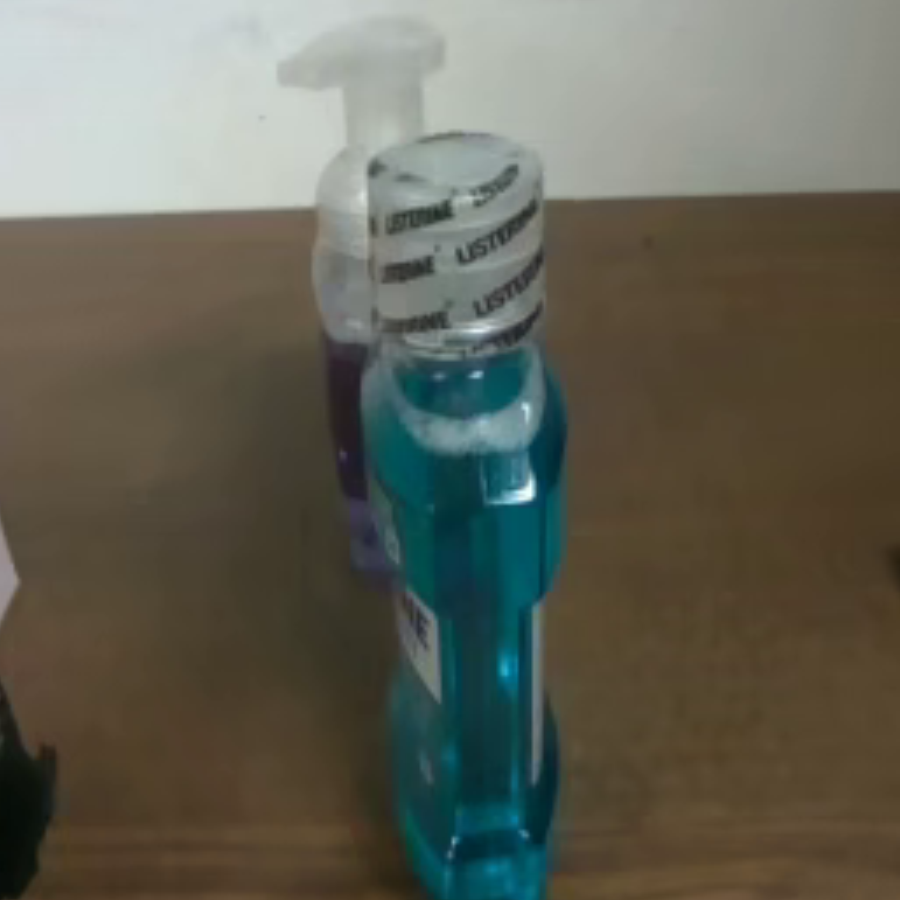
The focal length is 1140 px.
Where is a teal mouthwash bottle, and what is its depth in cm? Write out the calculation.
Location: (460, 390)
Edge pixels: (379, 528), (562, 528)
Size in the image = 562 − 379 = 183 px
True size ≈ 3.4 cm
Depth = focal length × true size ÷ size in the image = 1140 × 3.4 ÷ 183 = 21.2 cm
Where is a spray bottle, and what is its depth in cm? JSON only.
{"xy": [376, 57], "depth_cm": 59.6}
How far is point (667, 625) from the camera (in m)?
0.346
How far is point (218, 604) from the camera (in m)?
0.353
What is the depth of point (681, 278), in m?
0.555
